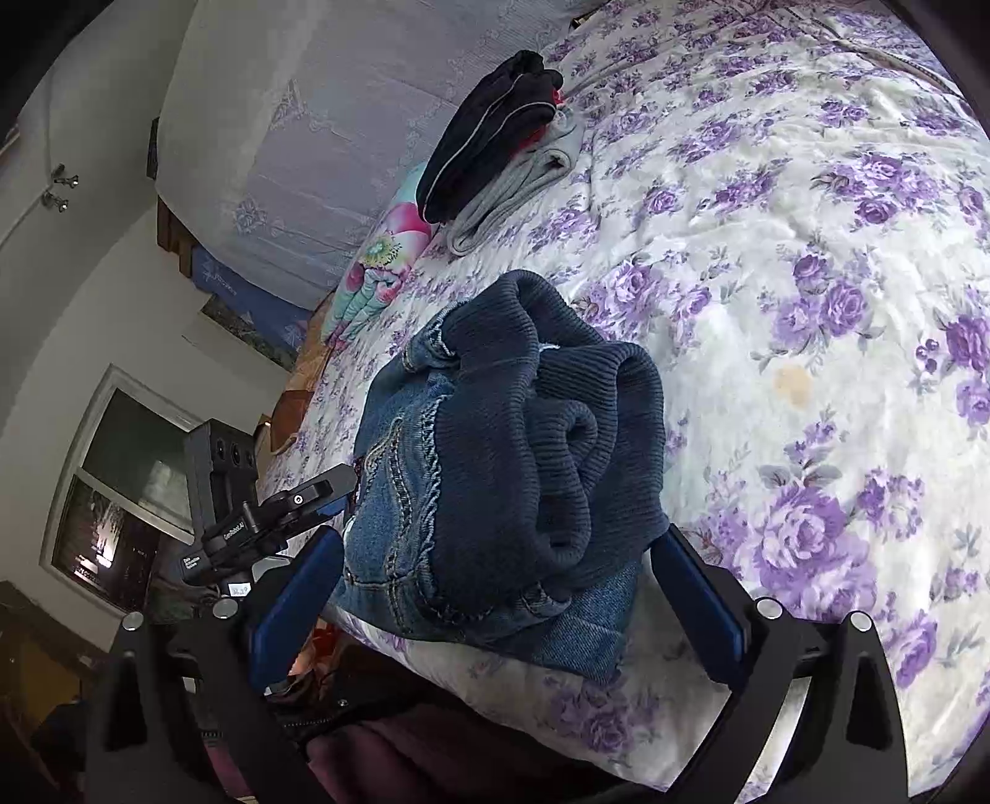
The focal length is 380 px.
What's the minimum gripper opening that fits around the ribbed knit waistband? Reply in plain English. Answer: 7 cm wide.
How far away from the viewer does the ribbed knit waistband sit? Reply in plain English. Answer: It's roughly 10 cm from the lens.
